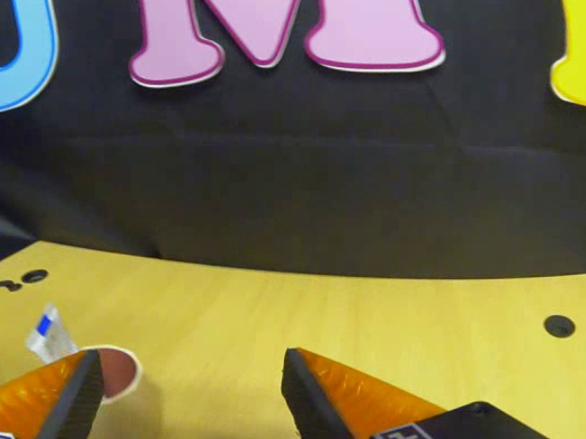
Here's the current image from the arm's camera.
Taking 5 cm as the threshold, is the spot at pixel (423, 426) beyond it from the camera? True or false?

true

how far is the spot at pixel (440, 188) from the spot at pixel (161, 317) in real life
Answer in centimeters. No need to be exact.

40 cm

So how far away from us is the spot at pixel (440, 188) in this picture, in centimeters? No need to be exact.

43 cm

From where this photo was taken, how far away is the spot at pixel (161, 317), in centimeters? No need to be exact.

44 cm

